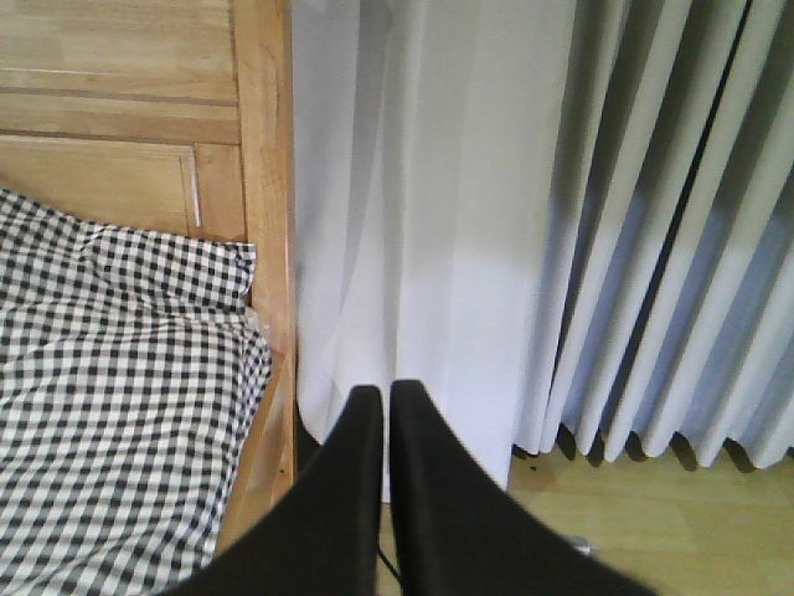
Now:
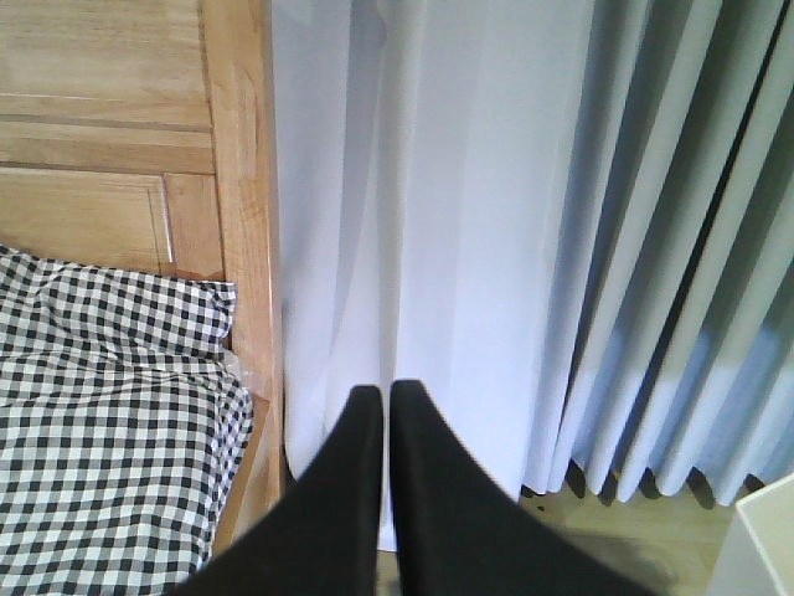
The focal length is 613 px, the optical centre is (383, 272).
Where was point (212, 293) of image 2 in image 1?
[235, 253]
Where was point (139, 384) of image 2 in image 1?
[173, 326]
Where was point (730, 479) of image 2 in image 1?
[710, 443]
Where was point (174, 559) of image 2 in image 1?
[208, 465]
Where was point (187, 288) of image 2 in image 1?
[213, 248]
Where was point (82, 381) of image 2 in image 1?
[124, 323]
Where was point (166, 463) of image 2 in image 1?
[199, 391]
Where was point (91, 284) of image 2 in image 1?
[128, 243]
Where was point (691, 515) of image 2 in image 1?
[674, 476]
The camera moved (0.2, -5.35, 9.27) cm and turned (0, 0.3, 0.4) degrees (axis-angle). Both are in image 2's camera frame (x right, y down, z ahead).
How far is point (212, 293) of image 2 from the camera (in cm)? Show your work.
Match in image 1: (235, 253)
Lens distortion: small
Corrected for the turn = (235, 253) rotated by (0, -0.3, -0.4) degrees = (231, 254)
Shift in y = 254 − 293 = -39 px
Pixels from centre = 254 − 272 = -18 px
Depth = (focal length × move down − pixels from centre × move ahead) ÷ shift = (613 × (-5.35) − (-18) × 9.27) ÷ (-39) = (-3279.55 − (-166.86)) ÷ (-39) = -3112.69 ÷ (-39) = 79.8 cm
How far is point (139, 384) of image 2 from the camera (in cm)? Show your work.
Match in image 1: (173, 326)
Lens distortion: small
Corrected for the turn = (173, 326) rotated by (0, -0.3, -0.4) degrees = (170, 328)
Shift in y = 328 − 384 = -56 px
Pixels from centre = 328 − 272 = 56 px
Depth = (focal length × move down − pixels from centre × move ahead) ÷ shift = (613 × (-5.35) − 56 × 9.27) ÷ (-56) = (-3279.55 − 519.12) ÷ (-56) = -3798.67 ÷ (-56) = 67.8 cm
